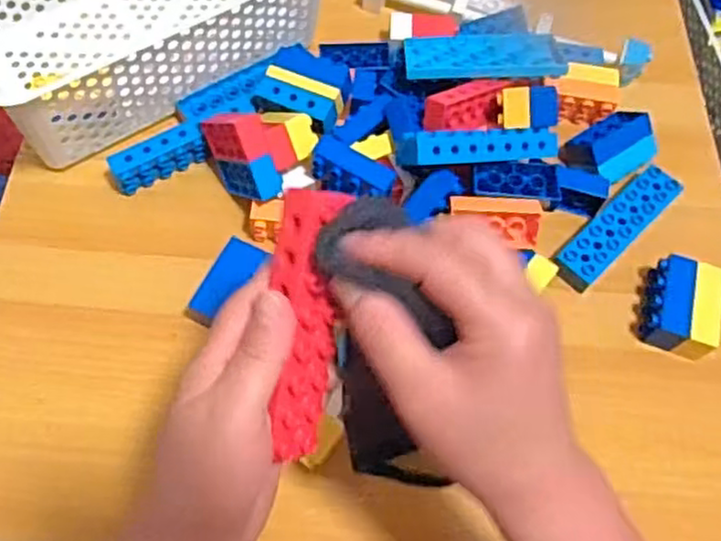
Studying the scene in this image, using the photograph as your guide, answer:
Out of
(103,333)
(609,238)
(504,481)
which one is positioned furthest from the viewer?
(609,238)

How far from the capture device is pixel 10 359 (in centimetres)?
49.4

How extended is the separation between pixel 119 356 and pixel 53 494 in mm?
99

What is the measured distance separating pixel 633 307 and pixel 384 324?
333mm

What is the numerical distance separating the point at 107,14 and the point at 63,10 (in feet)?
0.136

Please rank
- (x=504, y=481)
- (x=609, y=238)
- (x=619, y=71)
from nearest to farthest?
(x=504, y=481), (x=609, y=238), (x=619, y=71)

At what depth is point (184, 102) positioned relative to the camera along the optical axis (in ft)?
1.921

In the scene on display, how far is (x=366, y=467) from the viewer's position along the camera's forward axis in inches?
15.00

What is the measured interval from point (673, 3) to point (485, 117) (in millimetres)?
279

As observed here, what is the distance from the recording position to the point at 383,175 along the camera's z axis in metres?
0.523

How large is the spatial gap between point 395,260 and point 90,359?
11.79 inches

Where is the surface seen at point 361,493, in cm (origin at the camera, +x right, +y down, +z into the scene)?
(-0.3, 14.4, 47.5)

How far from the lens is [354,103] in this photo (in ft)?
1.960

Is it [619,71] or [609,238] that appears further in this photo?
[619,71]

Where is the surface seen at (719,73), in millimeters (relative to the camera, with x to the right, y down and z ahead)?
(388, -219, 804)

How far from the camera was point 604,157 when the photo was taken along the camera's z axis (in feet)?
1.938

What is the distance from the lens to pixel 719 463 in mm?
531

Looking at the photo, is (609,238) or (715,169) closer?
(609,238)

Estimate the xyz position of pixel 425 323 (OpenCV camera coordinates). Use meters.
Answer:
(0.025, 0.021, 0.303)

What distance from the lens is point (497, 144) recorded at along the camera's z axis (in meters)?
0.538

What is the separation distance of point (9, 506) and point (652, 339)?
1.526 feet

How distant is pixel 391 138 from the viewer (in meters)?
0.570

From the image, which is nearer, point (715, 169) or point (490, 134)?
point (490, 134)
